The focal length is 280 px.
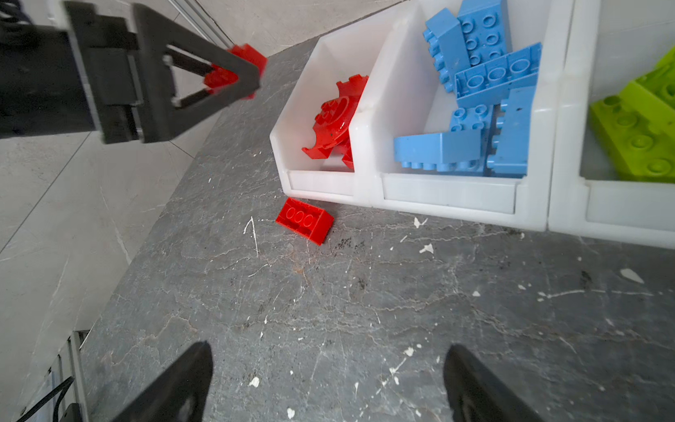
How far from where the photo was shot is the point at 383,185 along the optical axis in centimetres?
22.1

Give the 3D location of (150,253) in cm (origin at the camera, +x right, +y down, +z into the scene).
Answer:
(-37.1, 7.9, 53.7)

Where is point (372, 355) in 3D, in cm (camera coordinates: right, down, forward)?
(2.6, 10.3, 21.5)

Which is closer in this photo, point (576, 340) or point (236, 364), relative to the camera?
point (576, 340)

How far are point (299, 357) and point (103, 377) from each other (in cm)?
39.8

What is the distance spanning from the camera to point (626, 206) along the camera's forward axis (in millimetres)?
136

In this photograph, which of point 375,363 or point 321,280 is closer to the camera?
point 375,363

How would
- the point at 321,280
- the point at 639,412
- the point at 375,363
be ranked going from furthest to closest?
the point at 321,280, the point at 375,363, the point at 639,412

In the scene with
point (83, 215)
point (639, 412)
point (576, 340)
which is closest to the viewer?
point (639, 412)

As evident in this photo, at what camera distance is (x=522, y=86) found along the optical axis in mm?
216

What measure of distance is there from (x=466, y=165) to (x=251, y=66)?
0.170 meters

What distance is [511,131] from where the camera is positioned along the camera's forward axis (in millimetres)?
191

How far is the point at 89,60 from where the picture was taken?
132 millimetres

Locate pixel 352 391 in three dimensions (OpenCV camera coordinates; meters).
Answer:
(0.011, 0.126, 0.211)

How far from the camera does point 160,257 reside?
504 millimetres

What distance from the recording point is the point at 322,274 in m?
0.274

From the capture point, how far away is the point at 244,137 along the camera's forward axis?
0.523m

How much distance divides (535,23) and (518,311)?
212mm

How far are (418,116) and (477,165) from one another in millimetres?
86

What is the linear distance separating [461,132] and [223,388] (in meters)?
0.310

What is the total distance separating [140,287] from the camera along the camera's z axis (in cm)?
49.4

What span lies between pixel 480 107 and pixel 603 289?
13.9 cm

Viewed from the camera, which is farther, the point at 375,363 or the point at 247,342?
the point at 247,342
